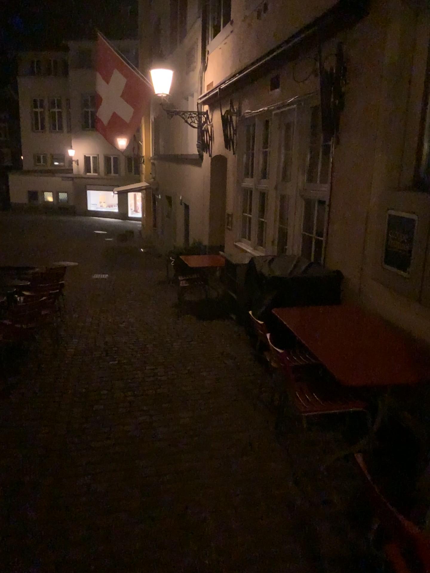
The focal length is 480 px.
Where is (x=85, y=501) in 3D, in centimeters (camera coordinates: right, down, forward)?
(-70, 120, 259)

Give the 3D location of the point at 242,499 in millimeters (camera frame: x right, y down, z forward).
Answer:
(150, 1181, 2574)

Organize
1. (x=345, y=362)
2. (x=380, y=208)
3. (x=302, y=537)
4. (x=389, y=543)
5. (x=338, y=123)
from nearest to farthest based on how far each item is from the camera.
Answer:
(x=389, y=543) < (x=302, y=537) < (x=345, y=362) < (x=380, y=208) < (x=338, y=123)

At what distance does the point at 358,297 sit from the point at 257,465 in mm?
1946

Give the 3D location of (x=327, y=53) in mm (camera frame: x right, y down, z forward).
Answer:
(1073, -2154, 4539)

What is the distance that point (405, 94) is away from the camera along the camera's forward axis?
11.2 feet

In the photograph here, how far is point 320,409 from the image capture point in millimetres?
2717

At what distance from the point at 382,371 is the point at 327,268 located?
2.28 m

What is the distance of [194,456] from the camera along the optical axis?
303cm

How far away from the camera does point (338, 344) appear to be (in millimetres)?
3059

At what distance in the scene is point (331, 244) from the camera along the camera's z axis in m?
4.77

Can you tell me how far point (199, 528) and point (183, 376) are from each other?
7.23 feet

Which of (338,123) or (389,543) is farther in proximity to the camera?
(338,123)

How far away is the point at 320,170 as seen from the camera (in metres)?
4.89

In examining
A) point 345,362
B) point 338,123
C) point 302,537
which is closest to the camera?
point 302,537

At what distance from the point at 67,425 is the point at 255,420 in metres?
1.38

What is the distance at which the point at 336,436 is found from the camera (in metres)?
3.28

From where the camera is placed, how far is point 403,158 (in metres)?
3.46

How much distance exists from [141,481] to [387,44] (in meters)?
3.50

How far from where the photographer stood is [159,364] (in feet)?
15.8

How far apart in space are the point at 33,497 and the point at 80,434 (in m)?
0.73
